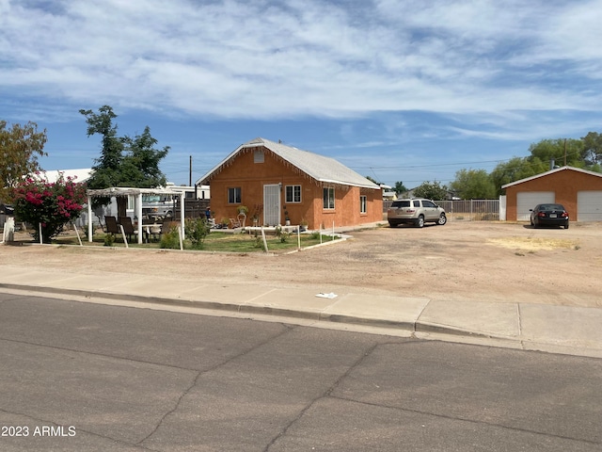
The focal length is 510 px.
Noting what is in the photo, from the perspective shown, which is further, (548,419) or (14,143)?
(14,143)

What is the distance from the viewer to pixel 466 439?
3936mm

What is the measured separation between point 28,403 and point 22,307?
4967 mm

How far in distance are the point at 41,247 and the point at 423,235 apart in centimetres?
1604

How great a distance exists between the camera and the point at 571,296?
30.3 ft

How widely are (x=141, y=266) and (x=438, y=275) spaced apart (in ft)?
25.1

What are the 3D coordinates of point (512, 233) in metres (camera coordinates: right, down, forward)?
(10.63, 0.36, 25.59)

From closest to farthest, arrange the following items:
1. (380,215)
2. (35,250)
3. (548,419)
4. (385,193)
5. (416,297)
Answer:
1. (548,419)
2. (416,297)
3. (35,250)
4. (380,215)
5. (385,193)

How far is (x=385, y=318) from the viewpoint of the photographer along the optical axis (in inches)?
298

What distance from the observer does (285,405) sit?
4.57 metres

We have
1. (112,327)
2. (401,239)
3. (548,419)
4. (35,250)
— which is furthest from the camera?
(401,239)

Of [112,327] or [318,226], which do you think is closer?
[112,327]

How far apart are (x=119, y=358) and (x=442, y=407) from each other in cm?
364

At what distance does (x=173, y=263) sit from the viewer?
14219 millimetres

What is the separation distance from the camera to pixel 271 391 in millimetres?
4918

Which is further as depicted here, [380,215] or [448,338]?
[380,215]

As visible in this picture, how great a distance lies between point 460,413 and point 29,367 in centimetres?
446

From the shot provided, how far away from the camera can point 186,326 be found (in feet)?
24.7

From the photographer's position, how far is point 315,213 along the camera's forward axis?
25.7 m

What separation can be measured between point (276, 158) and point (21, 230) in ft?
50.8

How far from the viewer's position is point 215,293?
958cm

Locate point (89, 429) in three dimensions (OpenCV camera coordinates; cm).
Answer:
(-167, 161, 402)

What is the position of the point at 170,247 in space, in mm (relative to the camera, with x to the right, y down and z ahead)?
(-4512, 733, 17609)
